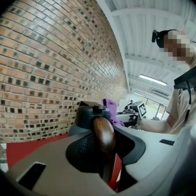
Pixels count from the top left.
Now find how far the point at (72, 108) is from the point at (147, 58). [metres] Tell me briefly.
My estimate is 2.617 metres.
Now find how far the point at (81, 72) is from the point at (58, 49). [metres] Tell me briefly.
My estimate is 0.368 metres.
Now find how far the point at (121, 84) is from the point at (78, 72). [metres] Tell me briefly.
My estimate is 2.139 metres.
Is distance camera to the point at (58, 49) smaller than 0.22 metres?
No
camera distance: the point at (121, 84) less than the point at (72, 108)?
No
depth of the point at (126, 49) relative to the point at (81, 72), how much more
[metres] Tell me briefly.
My estimate is 0.830 metres.
